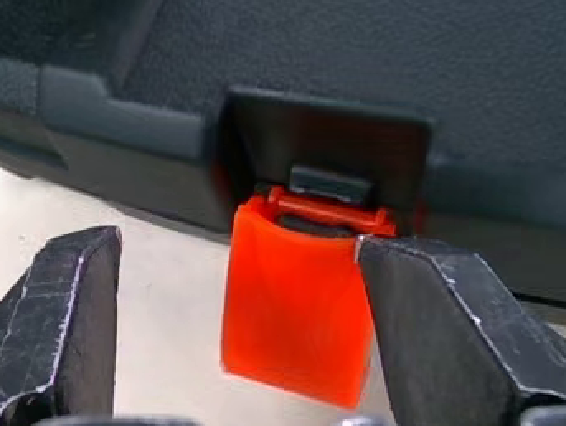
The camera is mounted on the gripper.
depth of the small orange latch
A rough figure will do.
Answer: 12 centimetres.
